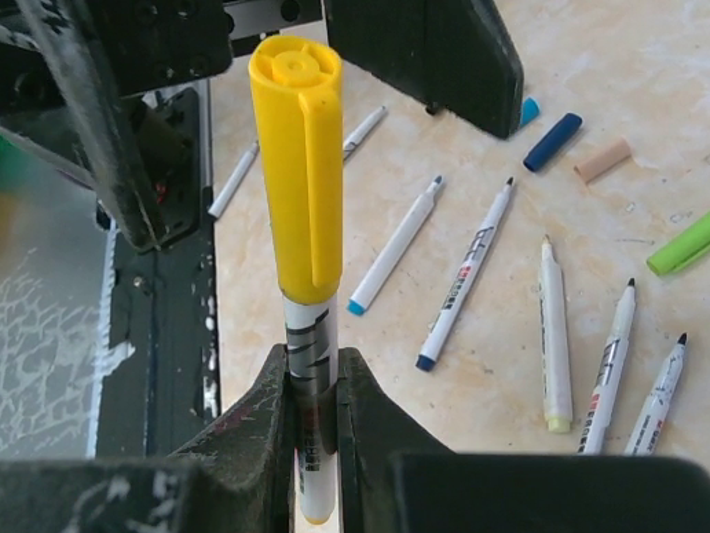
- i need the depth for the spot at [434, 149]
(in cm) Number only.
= 39.4
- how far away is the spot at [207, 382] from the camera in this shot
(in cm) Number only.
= 39.4
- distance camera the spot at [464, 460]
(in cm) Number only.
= 3.4
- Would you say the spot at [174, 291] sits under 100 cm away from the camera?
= Yes.
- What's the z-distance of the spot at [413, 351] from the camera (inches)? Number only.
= 13.0
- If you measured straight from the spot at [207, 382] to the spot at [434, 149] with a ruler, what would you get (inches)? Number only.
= 9.4
